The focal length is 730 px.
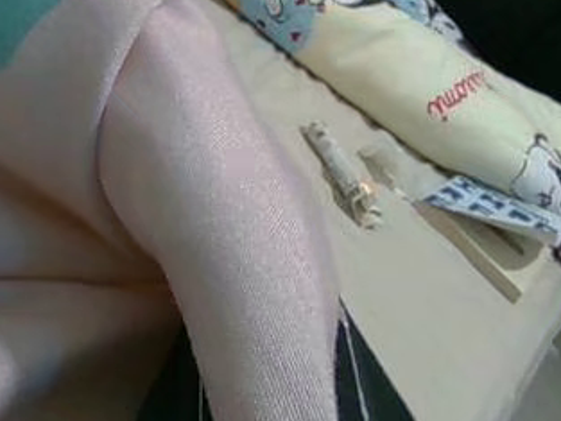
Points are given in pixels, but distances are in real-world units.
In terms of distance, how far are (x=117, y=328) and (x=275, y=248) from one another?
0.027 meters

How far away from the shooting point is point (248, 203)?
0.075m

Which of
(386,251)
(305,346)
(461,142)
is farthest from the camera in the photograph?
(461,142)

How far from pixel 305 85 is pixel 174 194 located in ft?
2.855

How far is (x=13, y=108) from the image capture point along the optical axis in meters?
0.086

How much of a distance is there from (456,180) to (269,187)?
36.42 inches

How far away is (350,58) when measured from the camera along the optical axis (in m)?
0.951

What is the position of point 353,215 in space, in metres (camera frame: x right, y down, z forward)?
(0.072, 0.004, 0.741)

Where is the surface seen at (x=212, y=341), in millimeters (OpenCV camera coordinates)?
(-7, 13, 72)

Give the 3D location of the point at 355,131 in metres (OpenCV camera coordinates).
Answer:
(0.092, -0.099, 0.913)

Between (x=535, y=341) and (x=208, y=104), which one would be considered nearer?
(x=208, y=104)

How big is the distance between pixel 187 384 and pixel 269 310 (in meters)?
0.013

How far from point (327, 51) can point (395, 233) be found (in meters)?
0.297

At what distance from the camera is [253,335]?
7.1 centimetres

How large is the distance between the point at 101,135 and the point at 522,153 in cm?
96.5

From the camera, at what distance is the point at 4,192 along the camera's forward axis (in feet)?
0.302

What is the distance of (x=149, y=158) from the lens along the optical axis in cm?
7.7

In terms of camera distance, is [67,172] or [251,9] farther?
[251,9]

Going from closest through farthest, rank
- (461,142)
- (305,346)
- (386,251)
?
(305,346), (386,251), (461,142)

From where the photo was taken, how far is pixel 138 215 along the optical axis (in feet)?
0.259

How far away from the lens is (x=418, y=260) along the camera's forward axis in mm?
762

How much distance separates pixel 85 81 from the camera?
8.1 cm

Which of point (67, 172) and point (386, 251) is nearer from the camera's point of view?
point (67, 172)
